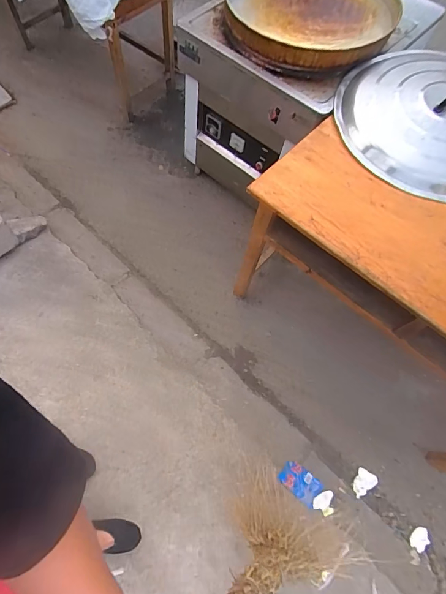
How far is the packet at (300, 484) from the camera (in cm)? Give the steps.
Opposite edges: (282, 466), (316, 496)
Real size ≈ 15.1 cm
Size in the image = √((316 - 282)² + (496 - 466)²) = 45 px
Focal length ≈ 350 px
Distance from the camera = focal length × real size / size in the image = 350 × 15.1 / 45 = 117.4 cm
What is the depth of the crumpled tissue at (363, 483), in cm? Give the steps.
Opposite edges: (371, 473), (356, 498)
Real size ≈ 10.0 cm
Size in the image = √((371 - 356)² + (498 - 473)²) = 29 px
Distance from the camera = focal length × real size / size in the image = 350 × 10.0 / 29 = 120.7 cm
